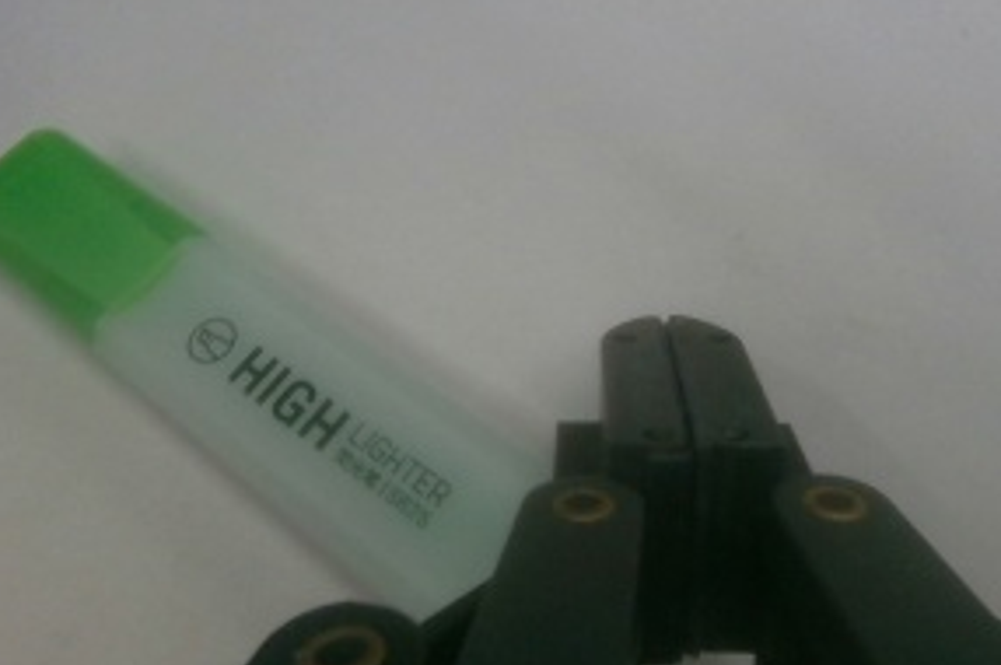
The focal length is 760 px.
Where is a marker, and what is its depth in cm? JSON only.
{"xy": [369, 460], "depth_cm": 11.5}
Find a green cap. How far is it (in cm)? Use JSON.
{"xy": [50, 211], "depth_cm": 12.3}
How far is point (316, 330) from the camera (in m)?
0.124
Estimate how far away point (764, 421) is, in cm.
7.9
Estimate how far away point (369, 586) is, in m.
0.110
